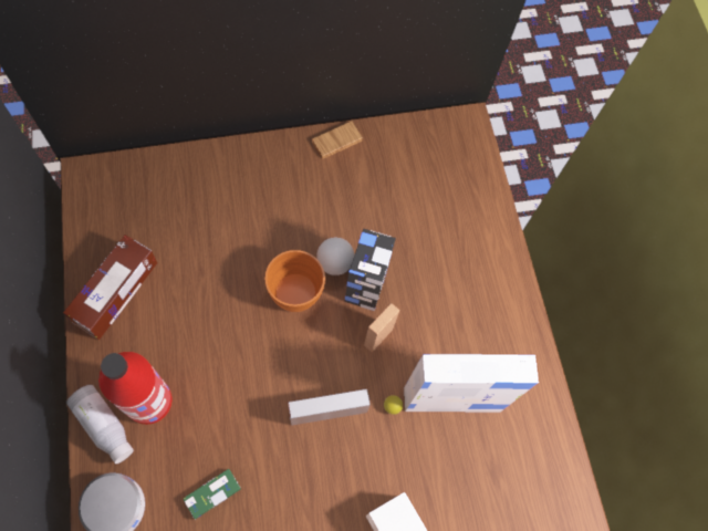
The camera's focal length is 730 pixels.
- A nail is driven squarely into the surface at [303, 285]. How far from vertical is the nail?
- approximately 0 degrees
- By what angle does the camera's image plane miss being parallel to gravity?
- approximately 68 degrees
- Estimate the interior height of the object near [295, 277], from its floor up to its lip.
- approximately 62 millimetres
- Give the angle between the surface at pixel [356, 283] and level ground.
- approximately 90 degrees
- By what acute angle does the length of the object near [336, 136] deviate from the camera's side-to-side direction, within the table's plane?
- approximately 29 degrees
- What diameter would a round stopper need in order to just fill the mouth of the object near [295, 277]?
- approximately 83 millimetres
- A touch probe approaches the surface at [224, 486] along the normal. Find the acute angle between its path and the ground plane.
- approximately 90 degrees
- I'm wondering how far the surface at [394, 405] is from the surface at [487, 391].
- approximately 156 millimetres
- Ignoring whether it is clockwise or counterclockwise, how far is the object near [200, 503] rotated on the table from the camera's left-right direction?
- approximately 35 degrees
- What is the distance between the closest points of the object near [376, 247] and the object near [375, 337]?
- approximately 24 millimetres
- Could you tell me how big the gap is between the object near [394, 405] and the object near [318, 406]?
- approximately 25 millimetres
